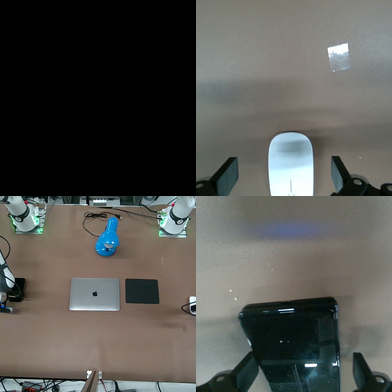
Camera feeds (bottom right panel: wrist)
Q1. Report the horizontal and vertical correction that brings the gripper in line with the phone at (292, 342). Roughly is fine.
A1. 0.01m to the left, 0.03m up

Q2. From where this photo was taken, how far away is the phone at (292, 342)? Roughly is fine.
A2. 0.13m

